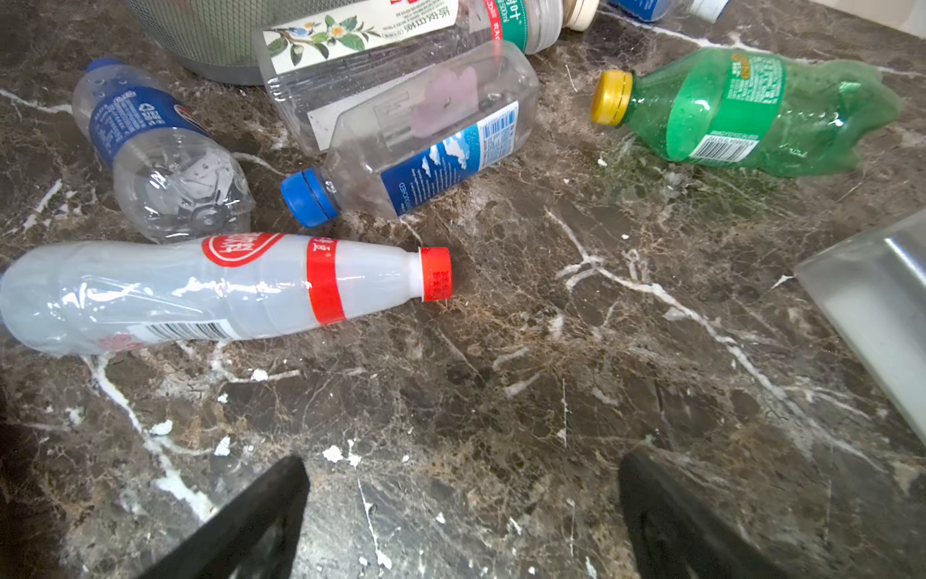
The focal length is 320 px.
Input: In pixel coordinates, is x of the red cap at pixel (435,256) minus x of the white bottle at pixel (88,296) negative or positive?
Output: positive
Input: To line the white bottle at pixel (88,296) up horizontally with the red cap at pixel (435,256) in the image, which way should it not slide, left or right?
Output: left
